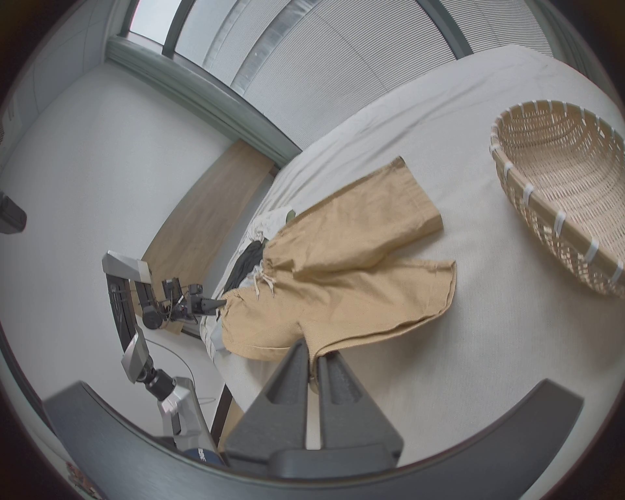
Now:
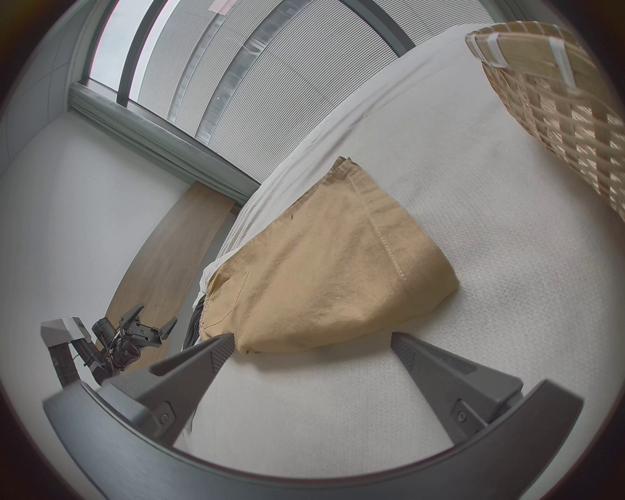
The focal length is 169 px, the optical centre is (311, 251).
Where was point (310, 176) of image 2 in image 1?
[368, 161]
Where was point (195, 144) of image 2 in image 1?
[243, 103]
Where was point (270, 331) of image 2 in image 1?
[359, 251]
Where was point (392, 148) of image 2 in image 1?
[435, 163]
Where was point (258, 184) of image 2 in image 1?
[298, 148]
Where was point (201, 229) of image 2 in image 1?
[242, 184]
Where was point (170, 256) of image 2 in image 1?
[212, 206]
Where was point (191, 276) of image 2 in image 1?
[230, 225]
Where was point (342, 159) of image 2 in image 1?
[400, 159]
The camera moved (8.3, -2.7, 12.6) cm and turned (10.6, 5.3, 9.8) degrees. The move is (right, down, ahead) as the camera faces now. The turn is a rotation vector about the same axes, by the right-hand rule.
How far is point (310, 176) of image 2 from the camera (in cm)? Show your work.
In image 1: (368, 161)
Lens distortion: too large to triangulate
Estimated depth ≈ 34.6 cm
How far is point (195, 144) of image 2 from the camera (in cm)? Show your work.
In image 1: (243, 103)
Lens distortion: too large to triangulate
Estimated depth ≈ 100.7 cm
